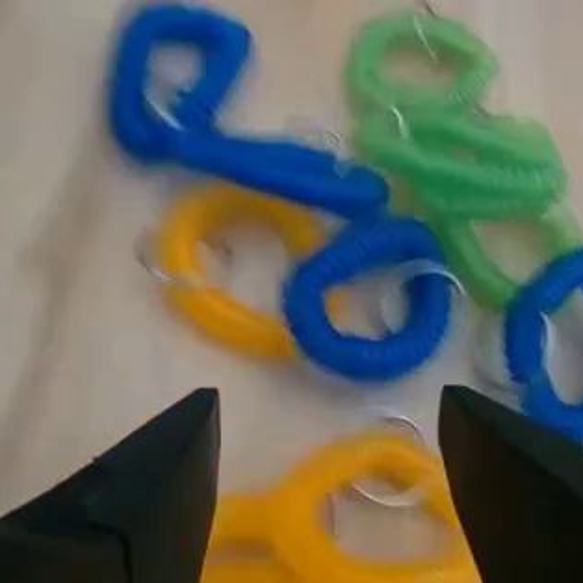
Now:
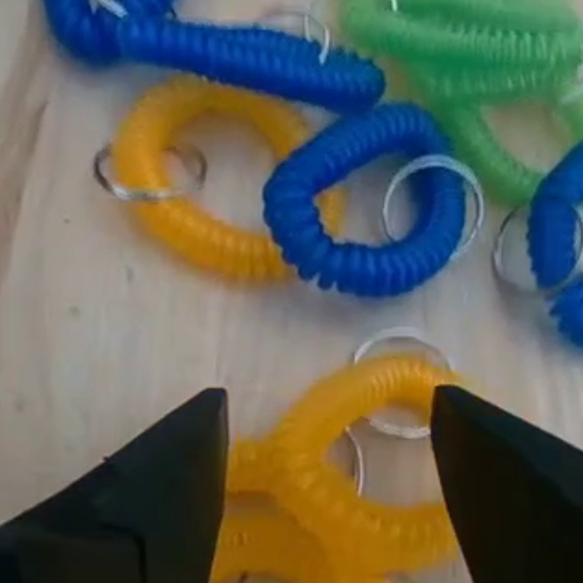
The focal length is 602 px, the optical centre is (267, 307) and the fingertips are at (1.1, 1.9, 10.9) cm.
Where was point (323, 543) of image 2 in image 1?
out of view
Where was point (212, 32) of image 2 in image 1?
[249, 146]
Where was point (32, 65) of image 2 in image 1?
[92, 157]
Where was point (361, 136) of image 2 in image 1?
[366, 243]
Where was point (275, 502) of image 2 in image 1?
[270, 550]
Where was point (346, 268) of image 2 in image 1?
[347, 354]
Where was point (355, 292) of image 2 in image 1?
[352, 376]
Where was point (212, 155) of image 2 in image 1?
[238, 245]
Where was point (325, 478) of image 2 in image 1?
[316, 531]
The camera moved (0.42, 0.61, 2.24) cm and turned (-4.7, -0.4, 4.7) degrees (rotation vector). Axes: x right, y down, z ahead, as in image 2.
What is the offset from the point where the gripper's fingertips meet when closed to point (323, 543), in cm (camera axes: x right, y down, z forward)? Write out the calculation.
Match in image 1: out of view, so can't triangulate
Estimated depth ≈ 10.9 cm
Right of the camera = (x - centre x) * depth / focal length = (323 - 267) * 10.9 / 602 = 1.0 cm
Down from the camera = (y - centre y) * depth / focal length = (543 - 307) * 10.9 / 602 = 4.3 cm
Offset = (right, down, depth) - fingertips = (1.0, 4.3, 10.9) - (1.1, 1.9, 10.9) = (-0.1, 2.4, 0.0) cm
If I closed now, would that point be between the fingertips? no
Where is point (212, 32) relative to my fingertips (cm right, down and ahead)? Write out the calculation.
Match in image 1: (249, 146)
Lens distortion: small
Corrected for the turn = (249, 146) rotated by (4.7, 0.4, -4.7) degrees = (237, 94)
Shift in y = 94 - 32 = 62 px
Pixels from centre = 94 - 307 = -213 px
Depth = (focal length * move down - pixels from centre * move ahead) / shift = (602 * 0.61 - (-213) * 2.24) / 62 = (367.22 - (-477.12)) / 62 = 844.34 / 62 = 13.6 cm
Right of the camera = (x - centre x) * depth / focal length = (212 - 267) * 13.6 / 602 = -1.2 cm
Down from the camera = (y - centre y) * depth / focal length = (32 - 307) * 13.6 / 602 = -6.2 cm
Offset = (right, down, depth) - fingertips = (-1.2, -6.2, 13.6) - (1.1, 1.9, 10.9) = (-2.3, -8.1, 2.7) cm
If I closed now, would that point be between the fingertips? no
